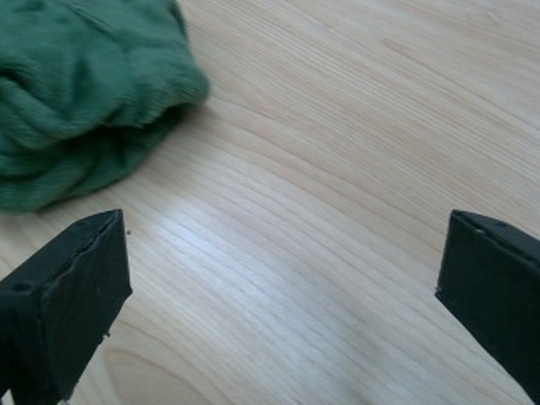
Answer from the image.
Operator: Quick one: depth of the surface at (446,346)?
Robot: Around 14.1 centimetres
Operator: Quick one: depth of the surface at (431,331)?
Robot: Around 14.3 centimetres
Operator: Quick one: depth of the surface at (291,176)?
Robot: Around 17.7 centimetres
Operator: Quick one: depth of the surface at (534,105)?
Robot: Around 20.3 centimetres
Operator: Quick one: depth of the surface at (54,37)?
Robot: Around 14.5 centimetres
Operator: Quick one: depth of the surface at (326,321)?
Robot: Around 14.4 centimetres
